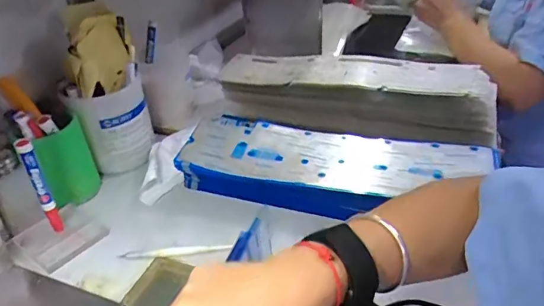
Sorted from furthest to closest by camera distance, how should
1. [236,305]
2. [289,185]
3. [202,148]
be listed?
[202,148] > [289,185] > [236,305]

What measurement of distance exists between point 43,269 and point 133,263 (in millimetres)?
112

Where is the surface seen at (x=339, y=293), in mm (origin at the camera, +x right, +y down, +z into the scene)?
(44, 91, 284)

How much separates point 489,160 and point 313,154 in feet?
0.74

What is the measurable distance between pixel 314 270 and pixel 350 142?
371 mm

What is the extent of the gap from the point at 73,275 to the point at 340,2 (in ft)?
3.87

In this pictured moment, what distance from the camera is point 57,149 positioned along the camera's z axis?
0.59 m

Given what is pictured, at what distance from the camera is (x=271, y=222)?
0.60 meters

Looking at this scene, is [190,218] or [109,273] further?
[190,218]

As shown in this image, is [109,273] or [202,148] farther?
[202,148]

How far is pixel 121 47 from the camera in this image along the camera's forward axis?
655 mm

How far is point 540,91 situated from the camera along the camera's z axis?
2.705ft

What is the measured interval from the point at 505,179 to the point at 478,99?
1.012 feet

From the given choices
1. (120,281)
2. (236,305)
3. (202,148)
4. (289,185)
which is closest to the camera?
(236,305)

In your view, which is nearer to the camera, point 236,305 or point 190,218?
point 236,305

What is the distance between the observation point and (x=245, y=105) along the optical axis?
2.542 ft

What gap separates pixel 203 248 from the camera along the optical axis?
53.2cm

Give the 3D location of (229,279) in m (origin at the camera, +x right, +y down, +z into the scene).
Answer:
(-0.028, 0.083, 0.291)

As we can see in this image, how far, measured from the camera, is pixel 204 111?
33.62 inches

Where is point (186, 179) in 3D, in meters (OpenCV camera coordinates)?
(-0.125, 0.040, 0.646)

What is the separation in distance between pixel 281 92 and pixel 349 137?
0.14 metres

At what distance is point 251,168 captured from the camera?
59.6cm

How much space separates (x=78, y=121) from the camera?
623mm
